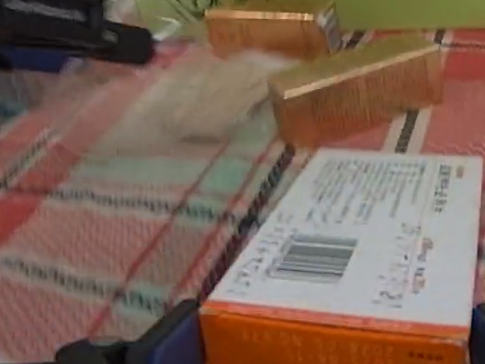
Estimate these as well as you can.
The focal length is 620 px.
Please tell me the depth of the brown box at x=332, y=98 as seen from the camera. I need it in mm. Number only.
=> 271
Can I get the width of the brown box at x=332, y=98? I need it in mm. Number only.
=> 37
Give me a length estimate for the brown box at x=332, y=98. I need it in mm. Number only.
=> 82
